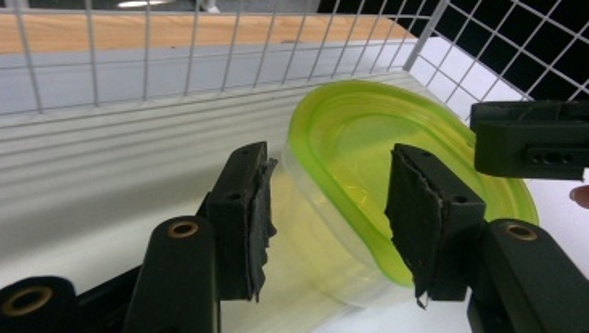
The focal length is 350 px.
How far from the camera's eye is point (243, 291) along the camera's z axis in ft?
0.25

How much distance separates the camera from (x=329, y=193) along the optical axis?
0.381 ft

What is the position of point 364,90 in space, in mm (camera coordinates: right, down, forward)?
(33, -36, 165)

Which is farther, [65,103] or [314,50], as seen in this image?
[314,50]

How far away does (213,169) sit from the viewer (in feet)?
0.61

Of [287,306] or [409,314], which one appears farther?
[409,314]

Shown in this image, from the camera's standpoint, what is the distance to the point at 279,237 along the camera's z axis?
0.568ft

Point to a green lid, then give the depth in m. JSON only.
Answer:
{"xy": [375, 153], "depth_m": 0.157}

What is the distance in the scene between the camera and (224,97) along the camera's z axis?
0.23 m

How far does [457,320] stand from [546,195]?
7.32 inches

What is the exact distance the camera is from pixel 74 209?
148 millimetres

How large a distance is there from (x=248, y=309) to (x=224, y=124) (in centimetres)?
11.2

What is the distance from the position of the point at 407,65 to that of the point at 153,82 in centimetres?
24.3

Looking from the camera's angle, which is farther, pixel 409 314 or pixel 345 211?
pixel 409 314

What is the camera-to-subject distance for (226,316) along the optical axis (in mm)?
140

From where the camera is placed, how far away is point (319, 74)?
29.2 cm

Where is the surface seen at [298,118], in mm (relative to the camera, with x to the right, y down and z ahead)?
(2, -19, 138)

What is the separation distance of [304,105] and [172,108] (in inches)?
4.01
